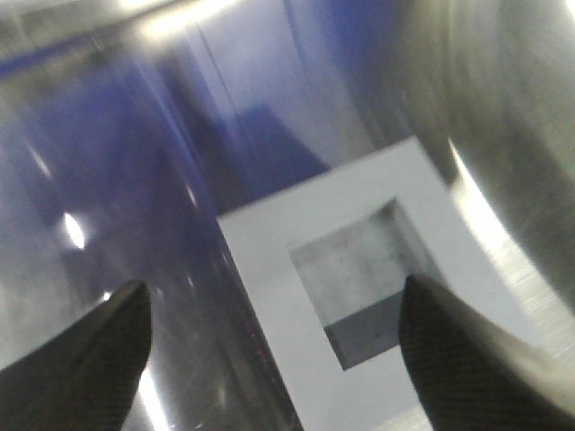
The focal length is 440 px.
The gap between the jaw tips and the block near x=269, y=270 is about 48 millimetres.
